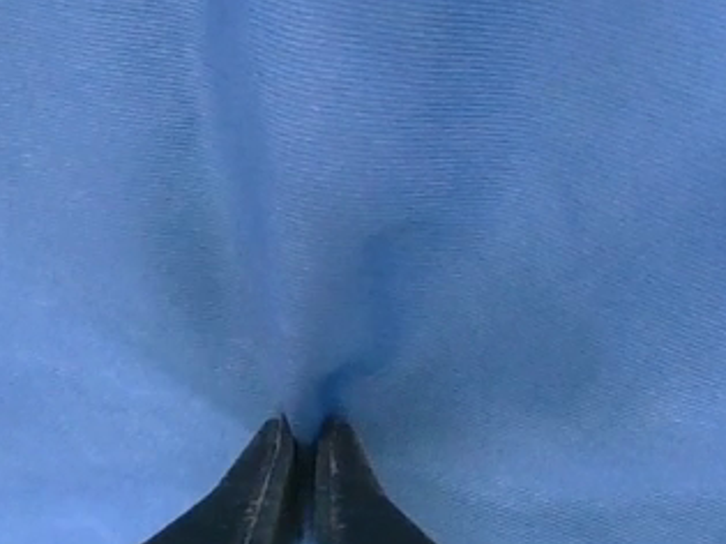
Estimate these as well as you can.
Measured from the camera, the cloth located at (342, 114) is 13.1 centimetres away.
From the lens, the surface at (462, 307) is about 13.9 centimetres away.
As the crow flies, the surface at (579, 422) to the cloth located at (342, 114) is 6.0 centimetres.
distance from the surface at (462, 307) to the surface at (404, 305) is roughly 0.9 centimetres
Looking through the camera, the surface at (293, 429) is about 15.4 centimetres away.
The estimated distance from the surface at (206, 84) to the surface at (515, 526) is 8.8 centimetres.
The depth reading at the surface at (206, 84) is 13.4 centimetres.
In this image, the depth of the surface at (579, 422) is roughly 14.2 centimetres.
